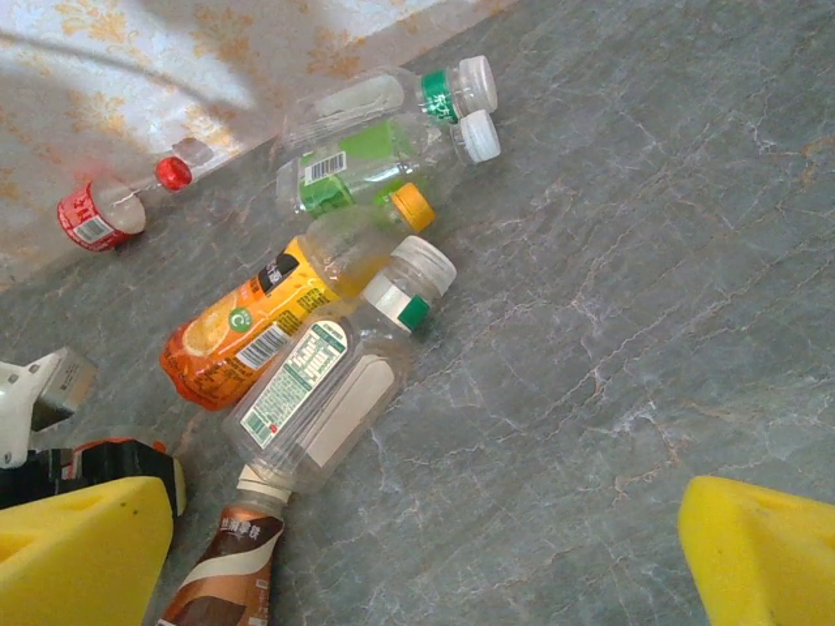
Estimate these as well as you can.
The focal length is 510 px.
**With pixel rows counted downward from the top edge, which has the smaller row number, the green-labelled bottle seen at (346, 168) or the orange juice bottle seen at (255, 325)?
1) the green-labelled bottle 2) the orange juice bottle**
1)

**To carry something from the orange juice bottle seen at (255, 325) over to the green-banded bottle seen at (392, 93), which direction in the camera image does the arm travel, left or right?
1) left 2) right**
2)

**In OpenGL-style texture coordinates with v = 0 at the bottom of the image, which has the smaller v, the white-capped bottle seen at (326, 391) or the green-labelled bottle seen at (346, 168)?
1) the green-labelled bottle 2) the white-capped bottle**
2)

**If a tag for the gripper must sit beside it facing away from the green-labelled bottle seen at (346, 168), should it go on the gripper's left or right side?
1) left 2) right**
2)

